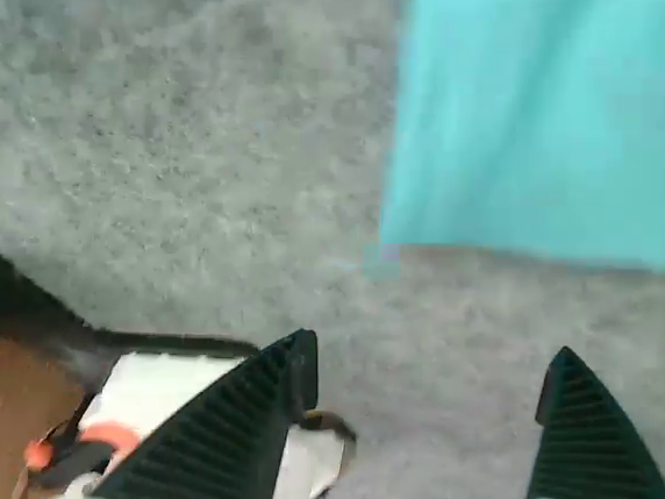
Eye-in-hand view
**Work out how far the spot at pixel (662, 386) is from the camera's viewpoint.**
about 0.168 metres

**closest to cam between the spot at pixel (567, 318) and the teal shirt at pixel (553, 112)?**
the teal shirt at pixel (553, 112)

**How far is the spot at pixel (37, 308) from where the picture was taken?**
about 0.203 metres

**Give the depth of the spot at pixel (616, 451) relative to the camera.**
about 0.087 metres

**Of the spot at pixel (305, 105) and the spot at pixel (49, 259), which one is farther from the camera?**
the spot at pixel (49, 259)

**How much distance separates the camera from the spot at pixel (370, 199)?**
about 0.142 metres

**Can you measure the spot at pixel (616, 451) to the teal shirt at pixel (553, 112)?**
about 0.071 metres

